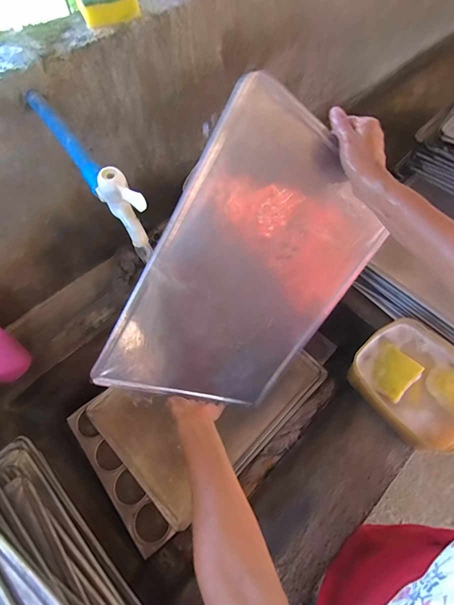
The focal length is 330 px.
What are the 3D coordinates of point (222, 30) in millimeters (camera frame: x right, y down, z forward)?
(-8, -479, 584)

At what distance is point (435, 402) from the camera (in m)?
0.559

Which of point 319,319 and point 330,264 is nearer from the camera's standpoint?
point 330,264

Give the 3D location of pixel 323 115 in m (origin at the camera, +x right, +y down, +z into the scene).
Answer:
(0.291, -0.565, 1.003)

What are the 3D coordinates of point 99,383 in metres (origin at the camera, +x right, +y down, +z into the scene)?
(-0.191, 0.120, 0.494)

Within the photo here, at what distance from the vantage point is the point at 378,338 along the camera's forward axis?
23.82 inches

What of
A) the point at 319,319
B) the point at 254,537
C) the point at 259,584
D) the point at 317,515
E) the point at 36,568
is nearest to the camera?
the point at 259,584

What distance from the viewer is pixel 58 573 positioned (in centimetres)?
42.2

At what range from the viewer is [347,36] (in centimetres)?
80.9

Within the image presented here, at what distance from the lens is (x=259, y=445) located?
2.382 feet

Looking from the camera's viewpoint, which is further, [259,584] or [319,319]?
[319,319]

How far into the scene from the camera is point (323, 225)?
1.616 feet

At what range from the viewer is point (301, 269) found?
53.9 cm

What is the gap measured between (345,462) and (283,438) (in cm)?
19.2

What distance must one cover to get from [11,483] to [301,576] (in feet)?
1.452

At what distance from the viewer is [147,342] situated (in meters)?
0.499

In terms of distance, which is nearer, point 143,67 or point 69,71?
point 69,71

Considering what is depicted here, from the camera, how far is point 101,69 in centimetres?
48.6

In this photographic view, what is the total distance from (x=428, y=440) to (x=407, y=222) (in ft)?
1.151

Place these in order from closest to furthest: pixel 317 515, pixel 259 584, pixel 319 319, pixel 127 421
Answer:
pixel 259 584
pixel 317 515
pixel 319 319
pixel 127 421

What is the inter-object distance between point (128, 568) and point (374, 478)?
0.480 meters

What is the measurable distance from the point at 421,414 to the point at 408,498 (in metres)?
0.859

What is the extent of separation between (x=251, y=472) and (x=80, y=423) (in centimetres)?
39.4
